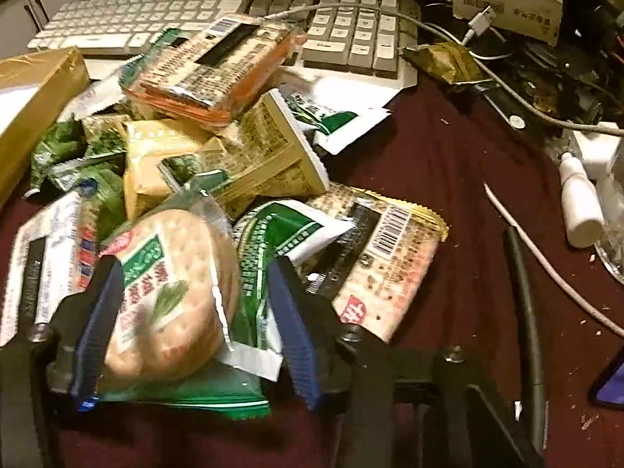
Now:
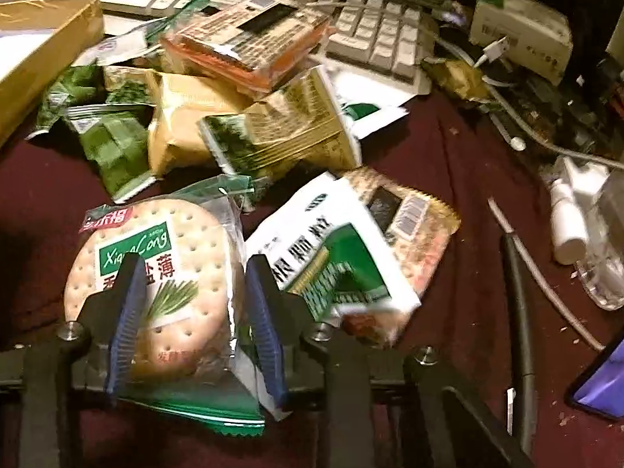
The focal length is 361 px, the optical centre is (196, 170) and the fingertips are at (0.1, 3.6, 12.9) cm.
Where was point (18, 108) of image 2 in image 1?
[12, 169]
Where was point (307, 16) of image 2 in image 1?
[270, 32]
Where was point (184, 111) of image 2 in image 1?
[150, 157]
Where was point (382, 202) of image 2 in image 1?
[357, 221]
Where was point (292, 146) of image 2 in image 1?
[246, 182]
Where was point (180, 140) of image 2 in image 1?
[150, 188]
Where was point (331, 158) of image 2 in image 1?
[292, 188]
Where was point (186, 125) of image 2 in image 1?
[152, 171]
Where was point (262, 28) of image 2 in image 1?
[221, 57]
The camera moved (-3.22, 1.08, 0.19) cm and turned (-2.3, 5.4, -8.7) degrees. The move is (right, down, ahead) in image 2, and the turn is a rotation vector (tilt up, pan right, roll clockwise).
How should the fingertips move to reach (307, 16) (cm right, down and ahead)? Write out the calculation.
Match in image 1: (270, 32)
Lens distortion: too large to triangulate
Depth ≈ 21.0 cm
Right of the camera ≈ 7.2 cm
Down from the camera ≈ -9.9 cm
From the fingertips = (right, down, depth) − fingertips = (7.2, -9.9, 21.0) − (0.1, 3.6, 12.9) = (7.1, -13.5, 8.1) cm
Between the fingers? no
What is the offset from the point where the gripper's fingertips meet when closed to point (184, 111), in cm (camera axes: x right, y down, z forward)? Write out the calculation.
Match in image 1: (150, 157)
Lens distortion: small
With the camera's turn undone = (150, 157) rotated by (2.3, -5.4, 8.7) degrees = (119, 133)
Disparity in x = 119 − 184 = -65 px
Pixels from centre = 119 − 196 = -77 px
Depth = (focal length × move right − pixels from centre × move ahead) ÷ disparity = (361 × (-3.22) − (-77) × 0.19) ÷ (-65) = (-1162.42 − (-14.63)) ÷ (-65) = -1147.79 ÷ (-65) = 17.7 cm
Right of the camera = (x − centre x) × depth ÷ focal length = (184 − 196) × 17.7 ÷ 361 = -0.6 cm
Down from the camera = (y − centre y) × depth ÷ focal length = (111 − 170) × 17.7 ÷ 361 = -2.9 cm
From the fingertips = (right, down, depth) − fingertips = (-0.6, -2.9, 17.7) − (0.1, 3.6, 12.9) = (-0.7, -6.5, 4.8) cm
Between the fingers? no
